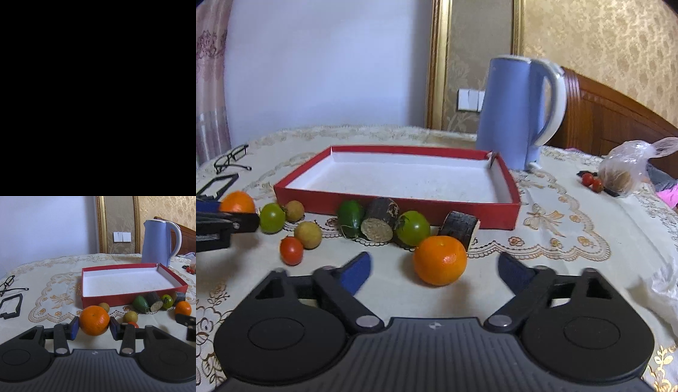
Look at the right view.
Estimate the true distance between the kettle at pixel (509, 112) and the red box at pixel (467, 208). Give it in cm. No need to be exact. Write numbers in words. twenty-six centimetres
Let me know the depth of the kettle at pixel (509, 112). Give it in cm. No need to be exact. Write numbers in words. thirty-nine centimetres
Figure out whether the matt cloth tablecloth at pixel (557, 241) or the spot at (451, 312) is nearer the camera. the spot at (451, 312)
The red box at pixel (467, 208) is how far from the camera in cm? No need to be exact. Write numbers in words. twenty-three centimetres
Along the optical axis, what's the offset from the spot at (421, 139) to the spot at (369, 66) in cm? No need to be exact. Write numbers in words. twenty-nine centimetres
Looking at this photo, would you say the spot at (298, 134) is nearer to the camera than the spot at (615, 205)? nope
Is it the case that the spot at (250, 261) is closer to the camera than the spot at (409, 41)? yep
I'm wondering how far the spot at (421, 139) is from the matt cloth tablecloth at pixel (557, 241). Give it in cm. No need to be exact. Write numbers in words. forty-five centimetres
